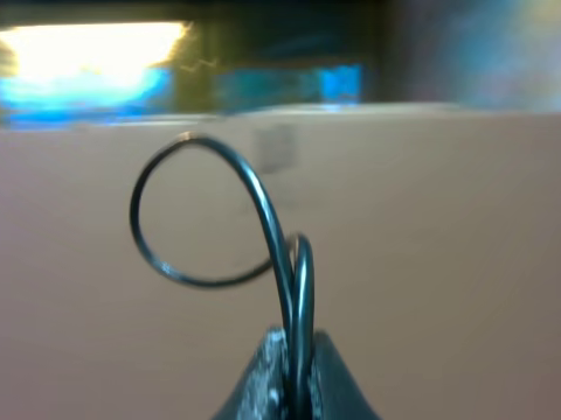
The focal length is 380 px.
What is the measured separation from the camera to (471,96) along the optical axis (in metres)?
1.970

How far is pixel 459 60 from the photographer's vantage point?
6.778 ft

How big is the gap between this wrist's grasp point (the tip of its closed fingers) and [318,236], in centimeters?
48.4

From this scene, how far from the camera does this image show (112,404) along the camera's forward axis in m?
0.636

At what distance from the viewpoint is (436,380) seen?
600 mm

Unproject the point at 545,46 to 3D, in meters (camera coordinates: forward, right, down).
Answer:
(1.451, 1.075, -0.667)

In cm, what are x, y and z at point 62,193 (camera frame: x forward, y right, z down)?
(59.2, -32.7, -2.6)

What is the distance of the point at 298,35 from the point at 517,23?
64.77 inches

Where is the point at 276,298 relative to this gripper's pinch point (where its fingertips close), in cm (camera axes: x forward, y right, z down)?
(50.1, -1.2, 10.3)

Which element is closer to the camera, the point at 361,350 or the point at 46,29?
the point at 361,350

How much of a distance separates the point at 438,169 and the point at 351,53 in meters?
2.611

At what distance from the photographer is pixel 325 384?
64 millimetres

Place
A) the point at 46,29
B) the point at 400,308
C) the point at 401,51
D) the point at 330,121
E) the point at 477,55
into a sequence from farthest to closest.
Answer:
the point at 401,51
the point at 46,29
the point at 477,55
the point at 400,308
the point at 330,121

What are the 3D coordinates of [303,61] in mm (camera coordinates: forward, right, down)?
(2894, 180, -1143)

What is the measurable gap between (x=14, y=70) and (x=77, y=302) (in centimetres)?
247.5

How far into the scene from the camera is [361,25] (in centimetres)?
285.6

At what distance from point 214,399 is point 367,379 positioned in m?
0.251

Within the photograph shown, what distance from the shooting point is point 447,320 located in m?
0.585

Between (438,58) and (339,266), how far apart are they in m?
2.185

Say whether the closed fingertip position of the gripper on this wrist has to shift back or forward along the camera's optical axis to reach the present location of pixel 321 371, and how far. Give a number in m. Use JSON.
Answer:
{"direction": "back", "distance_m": 0.026}

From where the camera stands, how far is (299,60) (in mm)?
2894

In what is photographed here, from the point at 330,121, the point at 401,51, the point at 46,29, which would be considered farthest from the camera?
the point at 401,51

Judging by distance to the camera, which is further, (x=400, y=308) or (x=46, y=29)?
(x=46, y=29)

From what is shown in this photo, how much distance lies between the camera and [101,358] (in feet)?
2.052

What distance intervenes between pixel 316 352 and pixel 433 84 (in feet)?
8.629

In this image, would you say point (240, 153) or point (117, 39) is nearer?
point (240, 153)

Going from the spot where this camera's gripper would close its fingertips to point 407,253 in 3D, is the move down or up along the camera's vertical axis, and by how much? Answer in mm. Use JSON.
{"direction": "down", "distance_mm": 33}
